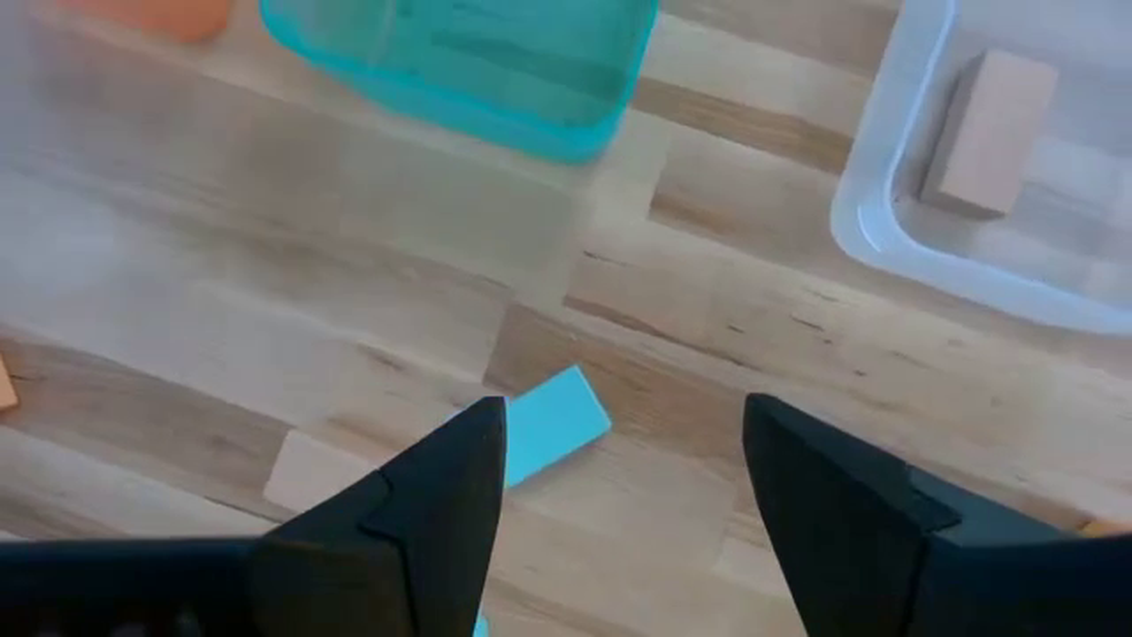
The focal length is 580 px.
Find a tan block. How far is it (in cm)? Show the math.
Position in the image: (991, 122)
Edges: (962, 210), (1016, 55)
Apparent size = sqrt((1016 - 962)^2 + (210 - 55)^2) = 164 px
Physical size ≈ 6.5 cm
Distance = focal length * physical size / apparent size = 580 * 6.5 / 164 = 23.0 cm
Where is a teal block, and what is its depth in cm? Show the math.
Position in the image: (538, 427)
Edges: (524, 394), (562, 460)
Apparent size = sqrt((562 - 524)^2 + (460 - 394)^2) = 76 px
Physical size ≈ 3.1 cm
Distance = focal length * physical size / apparent size = 580 * 3.1 / 76 = 23.7 cm
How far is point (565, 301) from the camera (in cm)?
25.2
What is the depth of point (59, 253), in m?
0.262
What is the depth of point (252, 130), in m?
0.260
